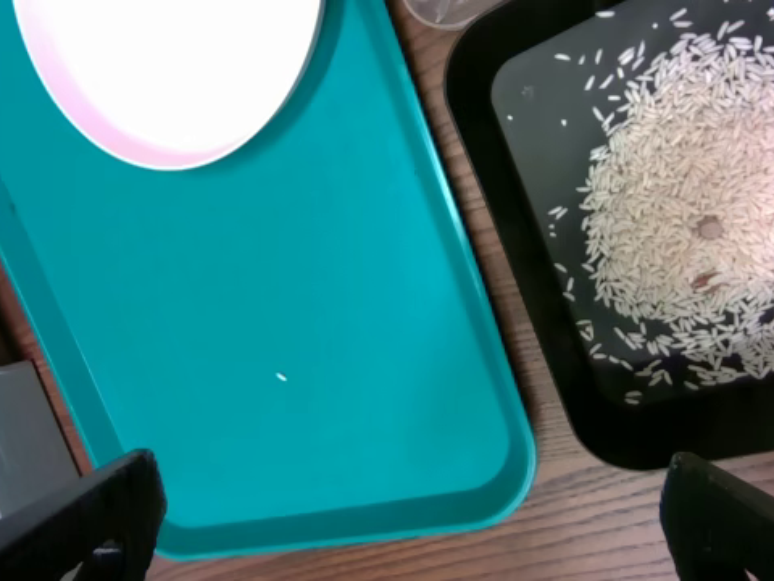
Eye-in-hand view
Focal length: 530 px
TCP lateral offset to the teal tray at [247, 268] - left 93 mm
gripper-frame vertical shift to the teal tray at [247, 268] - down 41 mm
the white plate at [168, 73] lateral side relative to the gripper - left
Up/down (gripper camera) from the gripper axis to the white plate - up
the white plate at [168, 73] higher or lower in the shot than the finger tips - higher
